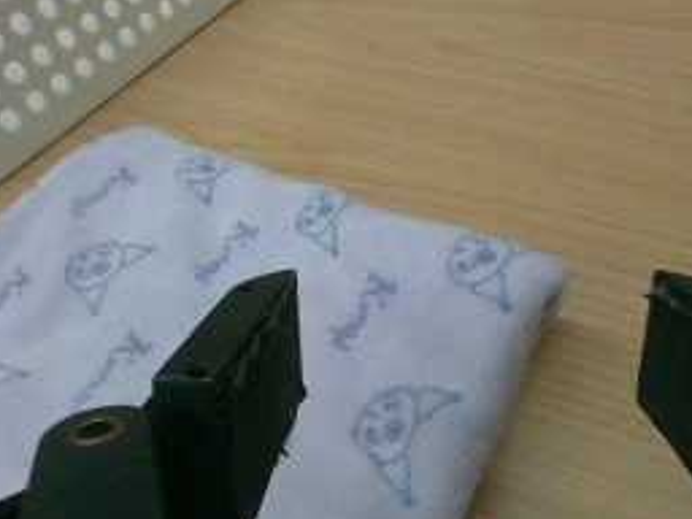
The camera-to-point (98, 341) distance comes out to 178 millimetres.
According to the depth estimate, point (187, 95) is 315 millimetres from the camera.
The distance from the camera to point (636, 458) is 142 millimetres.
